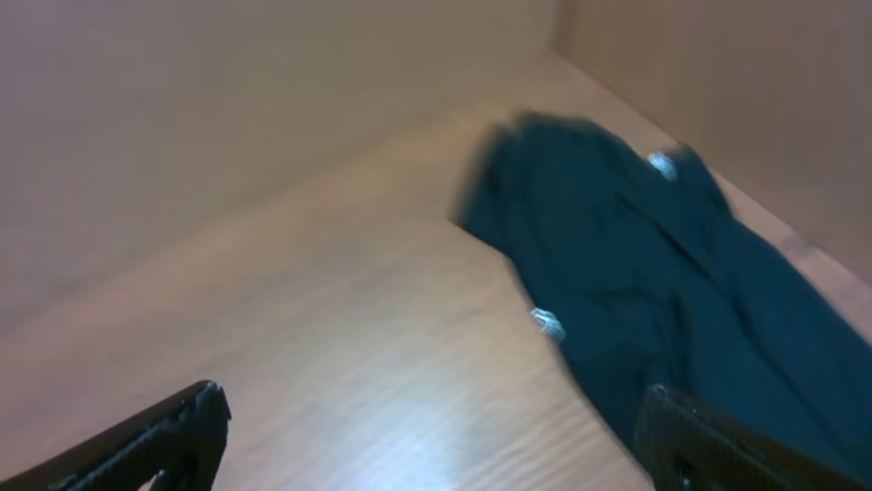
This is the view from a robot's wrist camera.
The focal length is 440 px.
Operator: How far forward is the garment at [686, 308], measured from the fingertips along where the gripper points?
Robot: 27.6 centimetres
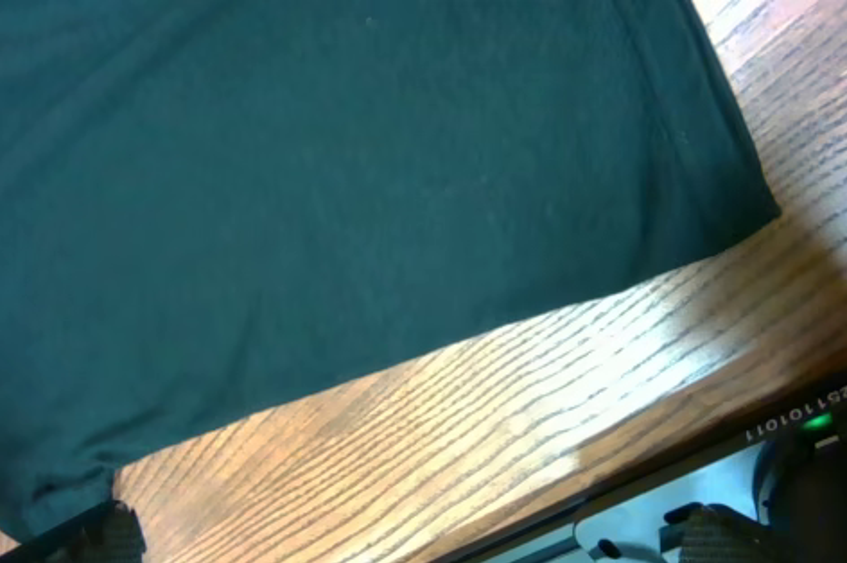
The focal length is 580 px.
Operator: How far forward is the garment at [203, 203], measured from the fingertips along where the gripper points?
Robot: 20.0 centimetres
